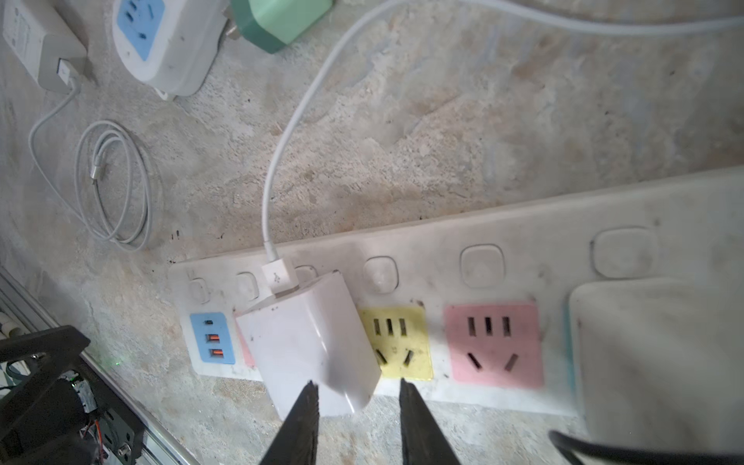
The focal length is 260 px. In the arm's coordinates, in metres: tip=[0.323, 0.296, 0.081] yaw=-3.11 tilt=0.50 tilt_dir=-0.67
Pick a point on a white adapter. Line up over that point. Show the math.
White adapter: pixel (166, 33)
Where the gripper would land: (390, 347)
Offset right in the picture ≈ -0.137 m
Offset up in the picture ≈ 0.156 m
Picture right, in the arm's axes = (cos(yaw), sin(yaw)) = (cos(-3.11), sin(-3.11)) = (-1.000, -0.032)
Picture up, in the arm's axes = (-sin(yaw), cos(yaw)) = (0.032, -1.000)
Move = offset right * picture right + offset up * picture up = -0.137 * (-1.000, -0.032) + 0.156 * (0.032, -1.000) = (0.142, -0.152) m
Target = tip + move = (0.323, 0.296) + (0.142, -0.152) = (0.465, 0.144) m
Length of the move = sqrt(0.142^2 + (-0.152)^2) = 0.208 m
Lined up before moving (within 0.02 m)? 0.208 >= 0.02, so no
